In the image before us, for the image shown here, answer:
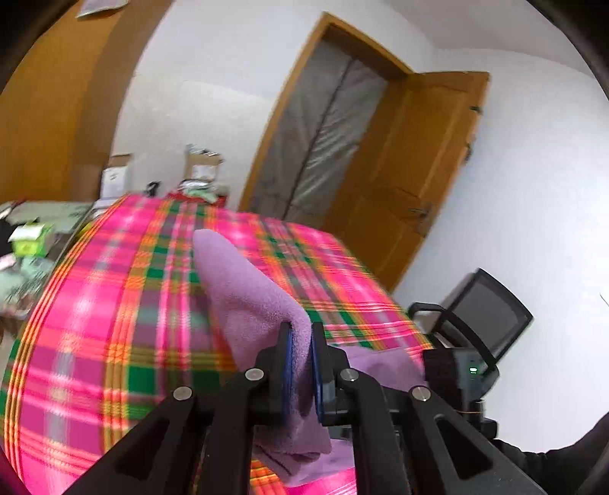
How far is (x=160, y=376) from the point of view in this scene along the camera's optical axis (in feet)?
0.666

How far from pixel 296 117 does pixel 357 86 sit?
0.628m

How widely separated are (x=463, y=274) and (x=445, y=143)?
73.8cm

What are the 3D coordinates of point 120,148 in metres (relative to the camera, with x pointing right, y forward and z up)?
(-1.106, 0.963, 0.722)

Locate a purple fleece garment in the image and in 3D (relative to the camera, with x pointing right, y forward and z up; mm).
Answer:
[247,297], at (-35, 148, -20)

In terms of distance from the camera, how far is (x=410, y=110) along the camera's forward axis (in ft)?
4.063

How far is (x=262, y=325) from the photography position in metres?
0.135

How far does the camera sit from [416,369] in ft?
1.128

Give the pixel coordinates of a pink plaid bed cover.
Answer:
[95,324]

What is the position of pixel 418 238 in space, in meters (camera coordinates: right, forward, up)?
(0.619, 1.133, 0.148)

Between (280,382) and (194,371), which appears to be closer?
(280,382)

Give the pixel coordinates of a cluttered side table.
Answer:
[27, 236]

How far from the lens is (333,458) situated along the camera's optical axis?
0.597 feet

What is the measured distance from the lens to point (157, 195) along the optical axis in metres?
1.218

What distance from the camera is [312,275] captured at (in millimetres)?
538

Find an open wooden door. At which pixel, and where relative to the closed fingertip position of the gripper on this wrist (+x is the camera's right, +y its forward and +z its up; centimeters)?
[411, 179], offset (65.1, 108.0, 55.2)

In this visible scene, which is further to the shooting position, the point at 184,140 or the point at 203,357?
the point at 184,140

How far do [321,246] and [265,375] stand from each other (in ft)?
2.139

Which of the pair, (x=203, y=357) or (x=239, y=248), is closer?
(x=203, y=357)

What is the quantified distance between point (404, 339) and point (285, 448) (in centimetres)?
43.6

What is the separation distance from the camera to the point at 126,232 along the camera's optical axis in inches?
15.40
